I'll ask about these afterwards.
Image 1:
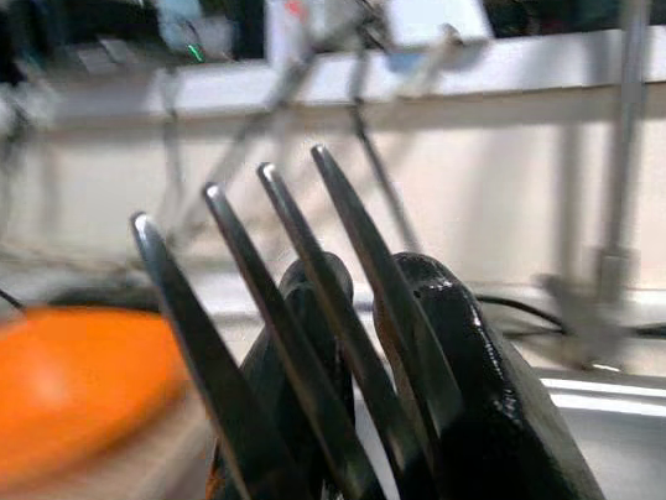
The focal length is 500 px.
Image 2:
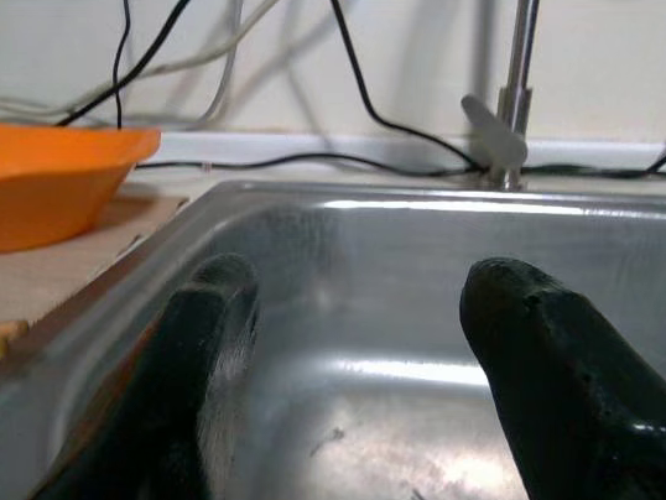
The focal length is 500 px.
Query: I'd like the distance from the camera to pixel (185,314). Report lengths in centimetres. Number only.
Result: 7.3
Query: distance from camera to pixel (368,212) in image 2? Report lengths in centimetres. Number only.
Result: 43.1
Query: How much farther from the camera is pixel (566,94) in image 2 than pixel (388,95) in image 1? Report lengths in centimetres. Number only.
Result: 9.8
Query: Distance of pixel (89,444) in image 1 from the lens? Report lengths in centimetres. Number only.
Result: 26.1
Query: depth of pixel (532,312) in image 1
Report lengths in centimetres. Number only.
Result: 41.6
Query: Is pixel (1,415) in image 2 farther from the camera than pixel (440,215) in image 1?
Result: No
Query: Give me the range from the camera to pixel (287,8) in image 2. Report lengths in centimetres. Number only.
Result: 47.0
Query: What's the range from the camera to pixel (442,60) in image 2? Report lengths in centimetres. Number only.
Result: 48.1
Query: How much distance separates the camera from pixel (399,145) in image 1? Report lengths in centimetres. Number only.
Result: 42.0
